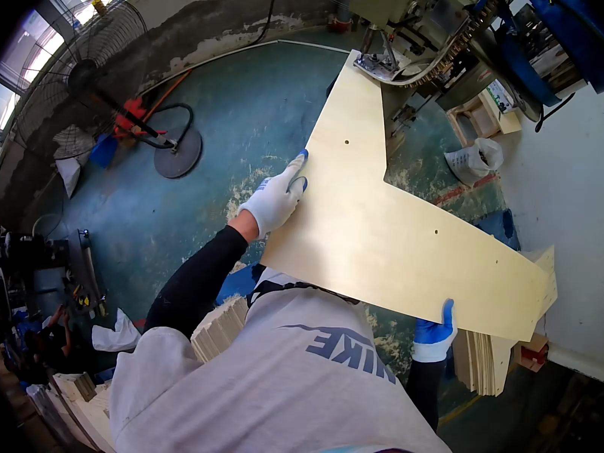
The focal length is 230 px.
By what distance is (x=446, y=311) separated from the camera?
372 millimetres

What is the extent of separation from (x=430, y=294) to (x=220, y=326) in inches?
31.87

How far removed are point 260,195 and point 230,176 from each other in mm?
1183

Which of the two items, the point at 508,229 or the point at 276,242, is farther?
the point at 508,229

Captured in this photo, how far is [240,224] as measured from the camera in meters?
0.35

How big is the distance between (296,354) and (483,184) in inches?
78.93

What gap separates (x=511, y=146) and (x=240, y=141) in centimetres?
212.0

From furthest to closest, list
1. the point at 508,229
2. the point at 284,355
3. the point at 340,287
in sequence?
the point at 508,229 > the point at 340,287 > the point at 284,355

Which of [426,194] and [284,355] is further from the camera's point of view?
[426,194]

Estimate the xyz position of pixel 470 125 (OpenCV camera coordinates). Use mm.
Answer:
(1480, -918, 1505)

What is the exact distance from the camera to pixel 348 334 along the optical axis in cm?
31.6

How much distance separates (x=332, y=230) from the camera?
0.39 meters

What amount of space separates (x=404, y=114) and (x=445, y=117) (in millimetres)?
890

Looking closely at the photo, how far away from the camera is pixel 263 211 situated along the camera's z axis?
1.153ft

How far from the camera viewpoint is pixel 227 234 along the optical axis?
346mm

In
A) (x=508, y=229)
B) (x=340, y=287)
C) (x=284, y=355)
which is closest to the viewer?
(x=284, y=355)

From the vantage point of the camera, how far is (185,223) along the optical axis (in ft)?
4.81

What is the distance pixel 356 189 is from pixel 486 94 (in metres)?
1.56

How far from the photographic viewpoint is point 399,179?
146.1cm

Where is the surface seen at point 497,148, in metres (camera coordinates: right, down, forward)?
(1.291, -0.532, 1.061)

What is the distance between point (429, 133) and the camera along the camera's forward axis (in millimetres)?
1468

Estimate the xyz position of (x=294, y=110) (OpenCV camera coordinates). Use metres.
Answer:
(-0.063, -0.825, 1.503)

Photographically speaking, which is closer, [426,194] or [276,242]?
[276,242]
